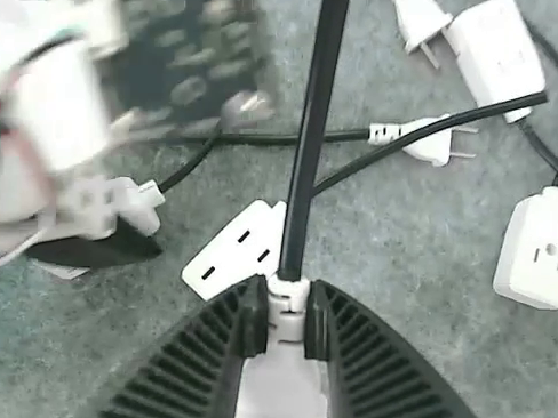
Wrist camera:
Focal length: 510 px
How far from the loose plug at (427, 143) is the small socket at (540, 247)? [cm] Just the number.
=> 7.1
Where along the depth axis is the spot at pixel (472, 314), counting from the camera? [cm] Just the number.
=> 24.7
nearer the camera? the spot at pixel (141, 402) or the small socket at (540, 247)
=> spot at pixel (141, 402)
